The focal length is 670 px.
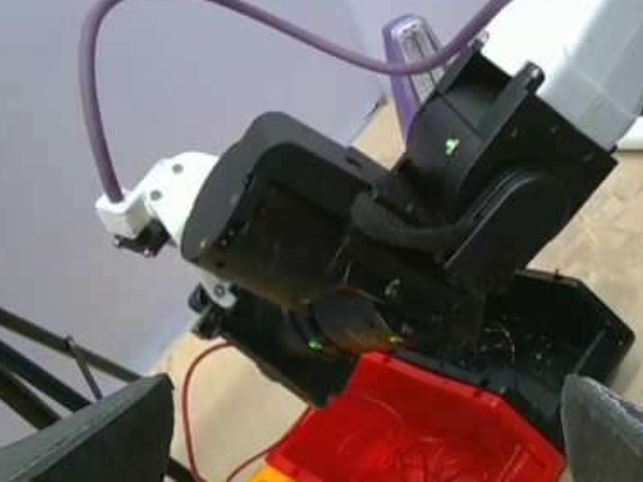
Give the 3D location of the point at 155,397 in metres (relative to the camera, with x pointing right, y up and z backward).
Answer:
(-0.034, -0.032, -0.139)

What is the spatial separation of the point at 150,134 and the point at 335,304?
564 mm

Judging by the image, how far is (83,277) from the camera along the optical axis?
2.520ft

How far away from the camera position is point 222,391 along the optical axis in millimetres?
702

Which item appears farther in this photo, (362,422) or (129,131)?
(129,131)

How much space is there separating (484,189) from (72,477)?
193 millimetres

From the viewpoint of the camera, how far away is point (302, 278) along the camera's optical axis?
0.27m

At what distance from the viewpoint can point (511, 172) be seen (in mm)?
252

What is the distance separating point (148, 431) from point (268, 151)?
0.451ft

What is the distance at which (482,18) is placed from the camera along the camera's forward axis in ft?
0.99

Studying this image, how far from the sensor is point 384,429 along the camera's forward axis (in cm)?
56.4

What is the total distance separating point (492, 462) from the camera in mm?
491

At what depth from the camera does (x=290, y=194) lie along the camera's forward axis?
10.27 inches

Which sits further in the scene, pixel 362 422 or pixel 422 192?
pixel 362 422

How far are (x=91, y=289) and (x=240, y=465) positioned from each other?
0.29 metres

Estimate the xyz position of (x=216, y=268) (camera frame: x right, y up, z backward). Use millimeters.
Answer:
(-40, -11, -270)

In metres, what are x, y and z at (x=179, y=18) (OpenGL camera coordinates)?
(-0.165, 0.262, -0.828)

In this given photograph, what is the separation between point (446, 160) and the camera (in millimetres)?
271

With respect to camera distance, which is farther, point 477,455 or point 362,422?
point 362,422

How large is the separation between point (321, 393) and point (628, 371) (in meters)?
0.28

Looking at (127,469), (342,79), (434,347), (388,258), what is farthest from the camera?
(342,79)

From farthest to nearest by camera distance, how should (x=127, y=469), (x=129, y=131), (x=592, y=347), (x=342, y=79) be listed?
1. (x=342, y=79)
2. (x=129, y=131)
3. (x=592, y=347)
4. (x=127, y=469)

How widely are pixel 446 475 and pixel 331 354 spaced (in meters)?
0.23
